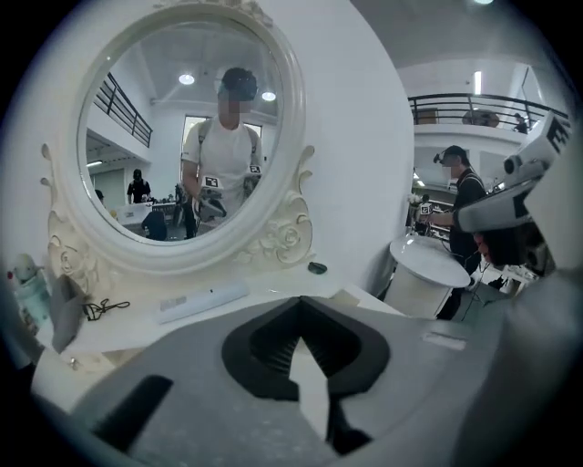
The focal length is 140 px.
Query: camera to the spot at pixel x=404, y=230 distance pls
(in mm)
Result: approximately 1203 millimeters
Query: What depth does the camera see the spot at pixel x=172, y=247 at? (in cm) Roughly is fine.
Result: approximately 22 centimeters
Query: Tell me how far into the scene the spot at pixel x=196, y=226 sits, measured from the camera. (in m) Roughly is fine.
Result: approximately 0.25 meters
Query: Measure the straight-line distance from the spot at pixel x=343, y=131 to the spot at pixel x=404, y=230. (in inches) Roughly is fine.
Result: approximately 51 inches
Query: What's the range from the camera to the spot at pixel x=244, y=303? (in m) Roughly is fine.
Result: approximately 0.24 meters
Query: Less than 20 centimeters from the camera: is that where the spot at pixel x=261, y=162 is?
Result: nope
